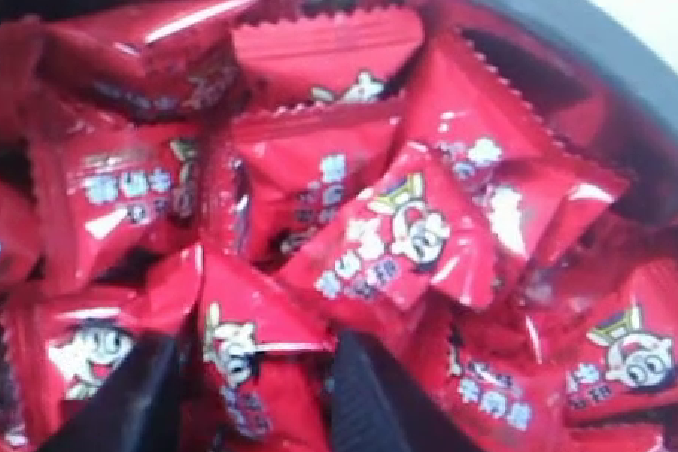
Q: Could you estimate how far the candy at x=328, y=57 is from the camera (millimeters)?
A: 111 millimeters
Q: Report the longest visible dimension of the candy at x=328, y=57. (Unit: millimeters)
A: 27 millimeters
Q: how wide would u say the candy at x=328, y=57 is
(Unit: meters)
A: 0.013 meters
